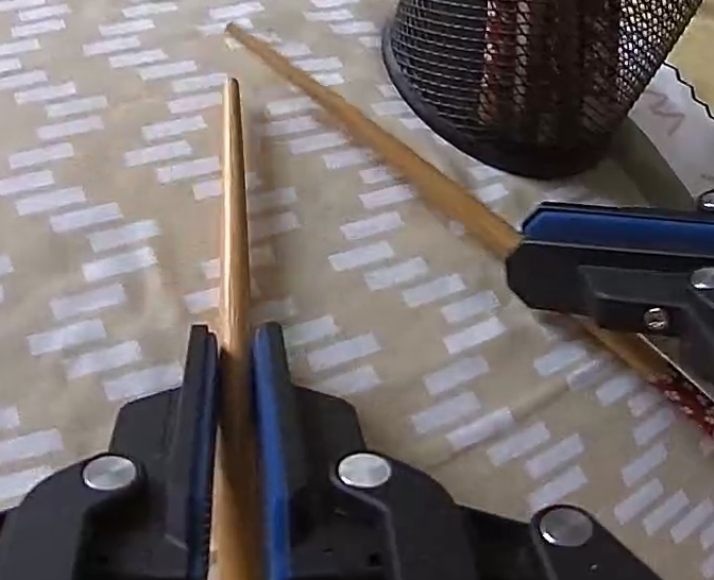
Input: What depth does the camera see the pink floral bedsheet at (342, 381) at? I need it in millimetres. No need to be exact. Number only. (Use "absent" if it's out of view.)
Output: absent
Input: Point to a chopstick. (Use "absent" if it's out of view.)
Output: (235, 224)
